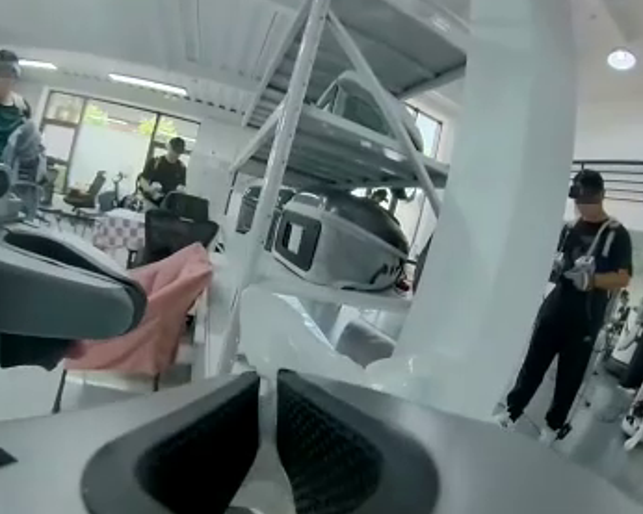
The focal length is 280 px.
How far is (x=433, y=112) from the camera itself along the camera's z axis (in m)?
4.28

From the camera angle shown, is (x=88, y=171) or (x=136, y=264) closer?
(x=136, y=264)

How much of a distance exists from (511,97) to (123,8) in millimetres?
3279

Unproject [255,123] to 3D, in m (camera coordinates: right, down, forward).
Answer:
(-0.501, -1.057, 2.010)

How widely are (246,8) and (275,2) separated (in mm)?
489

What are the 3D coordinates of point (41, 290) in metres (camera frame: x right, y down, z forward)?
(-0.106, 0.016, 0.076)

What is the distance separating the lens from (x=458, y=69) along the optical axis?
863mm

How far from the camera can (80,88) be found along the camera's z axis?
301.1 centimetres

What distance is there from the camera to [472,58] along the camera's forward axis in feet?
2.10

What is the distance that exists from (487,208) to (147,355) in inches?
51.41

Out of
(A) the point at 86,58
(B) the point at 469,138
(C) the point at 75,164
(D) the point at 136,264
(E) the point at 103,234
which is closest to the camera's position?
(B) the point at 469,138

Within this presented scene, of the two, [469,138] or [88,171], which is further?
[88,171]

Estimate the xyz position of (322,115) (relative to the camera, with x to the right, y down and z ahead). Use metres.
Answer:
(0.010, -0.336, 0.622)

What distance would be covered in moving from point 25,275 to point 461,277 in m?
0.70

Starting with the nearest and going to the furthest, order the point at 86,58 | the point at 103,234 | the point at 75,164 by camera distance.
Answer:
1. the point at 103,234
2. the point at 86,58
3. the point at 75,164

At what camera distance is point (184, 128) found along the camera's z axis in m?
3.79

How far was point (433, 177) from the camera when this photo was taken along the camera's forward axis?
2.714ft

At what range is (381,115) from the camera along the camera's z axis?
77.7 cm

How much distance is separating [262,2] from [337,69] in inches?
48.58

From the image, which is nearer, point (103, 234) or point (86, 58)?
point (103, 234)

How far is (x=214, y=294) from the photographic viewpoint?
153.3 cm

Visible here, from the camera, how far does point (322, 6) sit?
509 mm

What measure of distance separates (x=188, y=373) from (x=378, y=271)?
1471mm
